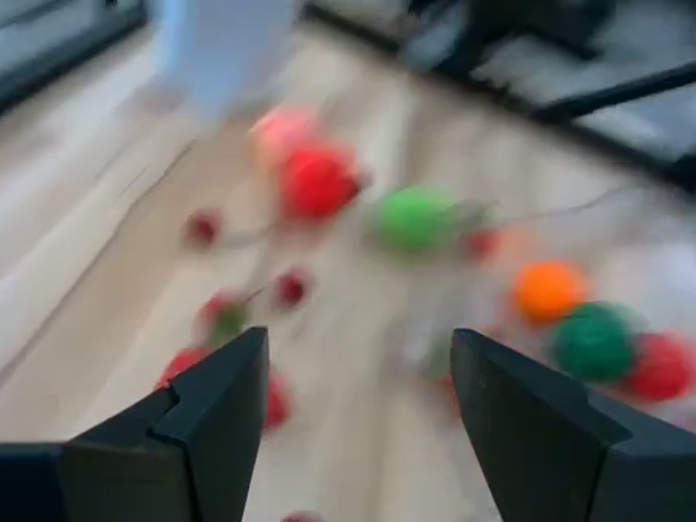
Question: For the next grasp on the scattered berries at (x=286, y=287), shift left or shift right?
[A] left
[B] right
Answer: [A] left

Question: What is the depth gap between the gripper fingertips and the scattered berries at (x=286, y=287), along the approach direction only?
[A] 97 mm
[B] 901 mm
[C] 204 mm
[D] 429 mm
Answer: [C] 204 mm

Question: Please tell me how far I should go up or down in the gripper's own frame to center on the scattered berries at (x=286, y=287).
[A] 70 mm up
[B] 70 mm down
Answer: [B] 70 mm down

